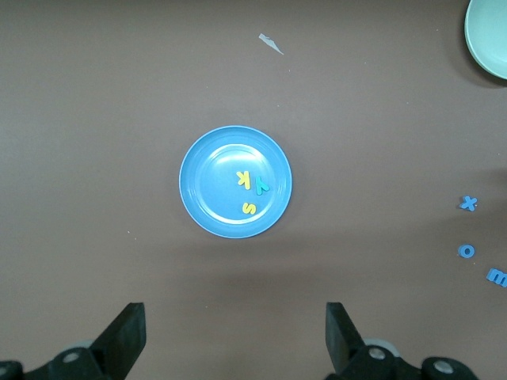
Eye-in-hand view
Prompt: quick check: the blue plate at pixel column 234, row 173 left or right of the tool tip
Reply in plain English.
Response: From the hand's current position, the blue plate at pixel column 234, row 173 is to the left.

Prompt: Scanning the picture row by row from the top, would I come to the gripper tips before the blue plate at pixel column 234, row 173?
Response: No.

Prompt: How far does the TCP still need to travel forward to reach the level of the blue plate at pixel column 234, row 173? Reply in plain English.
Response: Along the tool axis, the blue plate at pixel column 234, row 173 sits beyond the tool tip by 39.3 cm.

